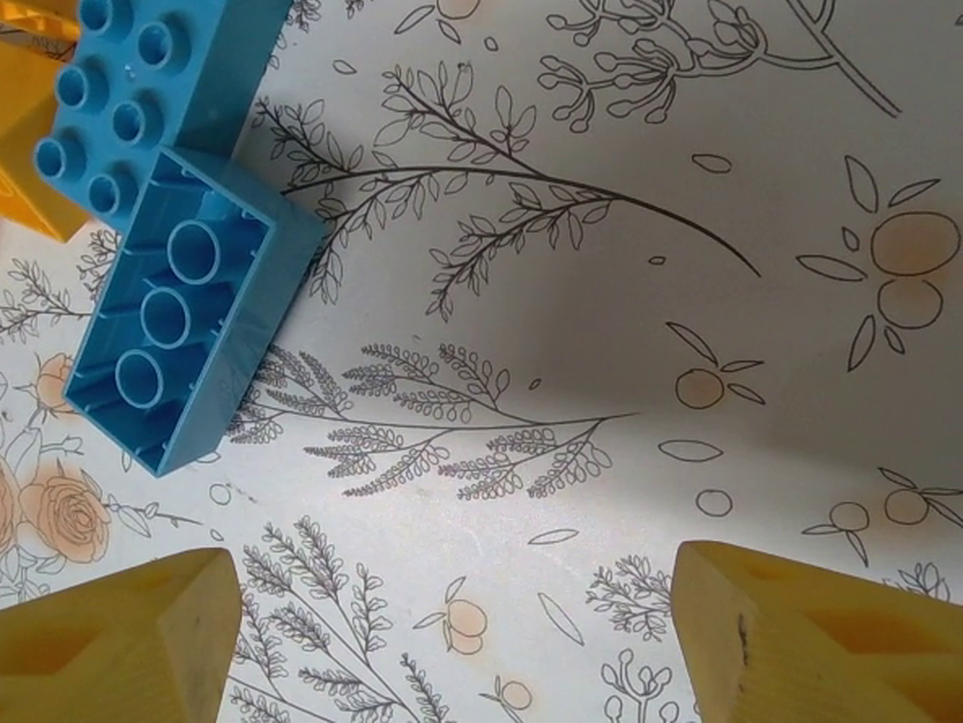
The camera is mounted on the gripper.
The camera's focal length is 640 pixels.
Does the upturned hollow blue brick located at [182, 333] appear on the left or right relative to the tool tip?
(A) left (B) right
(A)

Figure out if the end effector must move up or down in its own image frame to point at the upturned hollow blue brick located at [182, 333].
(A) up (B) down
(A)

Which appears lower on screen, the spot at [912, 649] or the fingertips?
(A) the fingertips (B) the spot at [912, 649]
(B)

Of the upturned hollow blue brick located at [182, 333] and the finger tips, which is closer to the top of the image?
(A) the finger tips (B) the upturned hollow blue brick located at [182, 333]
(B)

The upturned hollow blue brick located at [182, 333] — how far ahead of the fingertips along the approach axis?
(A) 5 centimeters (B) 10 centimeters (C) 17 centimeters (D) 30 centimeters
(A)

